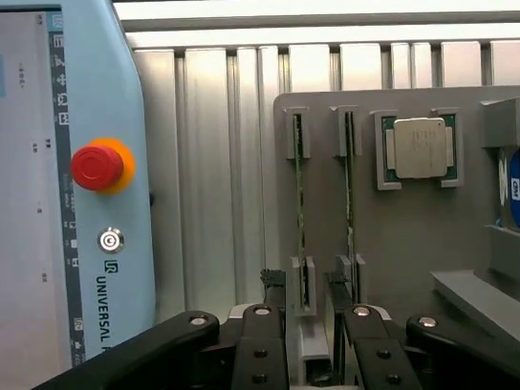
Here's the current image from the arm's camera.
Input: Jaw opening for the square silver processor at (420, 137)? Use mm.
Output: 39 millimeters
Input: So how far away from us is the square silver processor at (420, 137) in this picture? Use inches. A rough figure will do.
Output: 11 inches
